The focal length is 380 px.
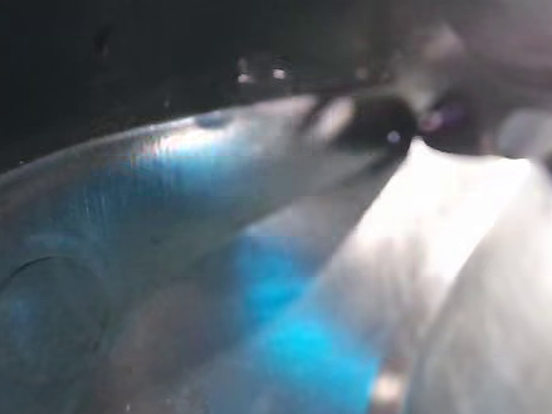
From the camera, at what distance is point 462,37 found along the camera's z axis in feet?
0.295

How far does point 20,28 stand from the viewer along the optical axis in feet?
0.365

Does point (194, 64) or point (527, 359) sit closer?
point (194, 64)

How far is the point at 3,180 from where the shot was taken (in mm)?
75

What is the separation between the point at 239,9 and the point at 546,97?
9.3cm

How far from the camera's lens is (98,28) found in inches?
3.60

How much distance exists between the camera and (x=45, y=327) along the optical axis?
8.6 centimetres

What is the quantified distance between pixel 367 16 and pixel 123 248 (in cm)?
7.8

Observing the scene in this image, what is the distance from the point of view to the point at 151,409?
9.6cm

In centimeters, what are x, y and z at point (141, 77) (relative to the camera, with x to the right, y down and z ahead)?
(-3.7, -3.6, 10.1)

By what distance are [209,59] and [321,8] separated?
1.06 inches

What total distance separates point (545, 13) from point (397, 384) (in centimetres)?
9.4

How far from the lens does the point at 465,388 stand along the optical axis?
0.111 m

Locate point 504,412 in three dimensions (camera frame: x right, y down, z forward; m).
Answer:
(0.063, 0.056, 0.110)

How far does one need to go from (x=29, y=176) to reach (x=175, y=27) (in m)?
0.044

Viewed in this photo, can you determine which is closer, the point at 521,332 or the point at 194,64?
the point at 194,64

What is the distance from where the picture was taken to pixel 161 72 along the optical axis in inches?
3.42

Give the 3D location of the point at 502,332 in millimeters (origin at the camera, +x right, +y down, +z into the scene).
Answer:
(69, 38, 121)

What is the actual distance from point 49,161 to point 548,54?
0.381 feet

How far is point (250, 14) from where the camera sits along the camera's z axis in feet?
0.252
